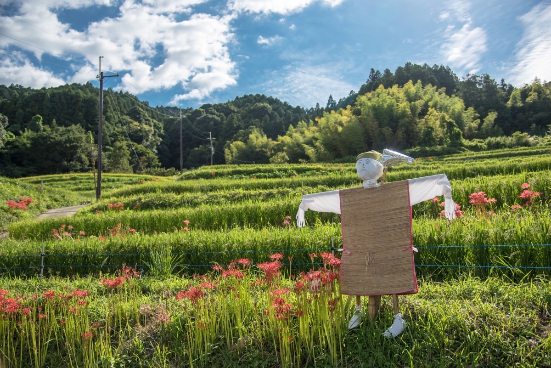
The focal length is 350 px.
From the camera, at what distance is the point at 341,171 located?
1730cm

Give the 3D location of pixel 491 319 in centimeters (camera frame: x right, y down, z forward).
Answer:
(177, 110, 283)

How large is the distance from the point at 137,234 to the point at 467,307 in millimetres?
5926

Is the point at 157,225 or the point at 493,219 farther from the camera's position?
the point at 157,225

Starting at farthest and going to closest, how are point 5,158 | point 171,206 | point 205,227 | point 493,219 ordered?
point 5,158 → point 171,206 → point 205,227 → point 493,219

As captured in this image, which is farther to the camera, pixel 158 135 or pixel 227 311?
pixel 158 135

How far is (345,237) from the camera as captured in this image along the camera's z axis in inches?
124

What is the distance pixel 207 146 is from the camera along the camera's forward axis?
167 ft

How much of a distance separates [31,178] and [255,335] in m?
31.9

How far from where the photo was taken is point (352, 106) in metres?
44.5

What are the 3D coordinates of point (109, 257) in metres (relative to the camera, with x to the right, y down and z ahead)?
(-3.04, 1.34, 6.35)

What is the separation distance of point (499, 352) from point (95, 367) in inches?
131

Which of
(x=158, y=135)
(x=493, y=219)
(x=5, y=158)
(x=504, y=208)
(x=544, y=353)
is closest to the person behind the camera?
(x=544, y=353)

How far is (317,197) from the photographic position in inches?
132

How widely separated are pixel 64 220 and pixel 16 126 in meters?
36.6

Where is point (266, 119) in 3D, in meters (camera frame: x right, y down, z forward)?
(-1.54, -10.56, 56.47)

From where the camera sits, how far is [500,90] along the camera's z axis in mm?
49219

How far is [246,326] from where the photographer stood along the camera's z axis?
10.9ft

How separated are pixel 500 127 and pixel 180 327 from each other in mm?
44719

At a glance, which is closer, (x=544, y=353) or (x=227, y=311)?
(x=544, y=353)

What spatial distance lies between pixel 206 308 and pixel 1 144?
1380 inches

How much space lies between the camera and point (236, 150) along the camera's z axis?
4512 centimetres

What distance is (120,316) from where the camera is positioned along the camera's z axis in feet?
12.2
